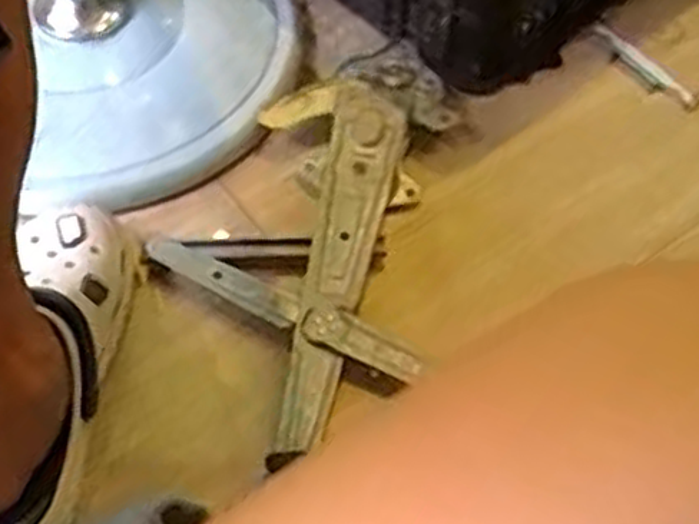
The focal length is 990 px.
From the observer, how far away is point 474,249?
0.82m

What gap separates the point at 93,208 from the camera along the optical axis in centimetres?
76.9

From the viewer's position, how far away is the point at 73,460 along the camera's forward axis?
26.20 inches

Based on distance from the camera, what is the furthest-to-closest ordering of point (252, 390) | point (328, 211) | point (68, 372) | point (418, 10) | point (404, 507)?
point (418, 10)
point (328, 211)
point (252, 390)
point (68, 372)
point (404, 507)

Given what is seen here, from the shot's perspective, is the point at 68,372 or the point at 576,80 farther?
the point at 576,80

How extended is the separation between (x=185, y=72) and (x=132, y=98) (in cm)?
5.4

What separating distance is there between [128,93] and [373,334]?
32.5 centimetres

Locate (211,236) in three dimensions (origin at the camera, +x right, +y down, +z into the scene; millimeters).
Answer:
(-111, -20, 796)

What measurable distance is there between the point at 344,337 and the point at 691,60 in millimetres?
461

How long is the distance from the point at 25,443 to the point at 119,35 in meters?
0.42

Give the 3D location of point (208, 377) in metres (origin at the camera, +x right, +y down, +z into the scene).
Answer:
(-0.104, 0.085, 0.726)

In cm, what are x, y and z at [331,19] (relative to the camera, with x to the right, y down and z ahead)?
(-1.7, -23.6, 96.2)

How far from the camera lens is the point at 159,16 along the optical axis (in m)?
0.92

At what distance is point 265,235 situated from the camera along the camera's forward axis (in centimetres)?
80.2

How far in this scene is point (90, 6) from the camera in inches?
34.60

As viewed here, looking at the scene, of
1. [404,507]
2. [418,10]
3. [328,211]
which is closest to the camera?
[404,507]

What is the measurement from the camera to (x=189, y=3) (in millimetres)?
921

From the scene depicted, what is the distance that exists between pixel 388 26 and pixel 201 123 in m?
0.20

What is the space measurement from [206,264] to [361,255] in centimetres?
12.1

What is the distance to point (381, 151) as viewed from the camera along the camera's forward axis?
2.698 ft

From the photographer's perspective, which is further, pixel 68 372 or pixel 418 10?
pixel 418 10

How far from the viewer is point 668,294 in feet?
0.67

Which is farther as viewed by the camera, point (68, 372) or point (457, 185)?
point (457, 185)
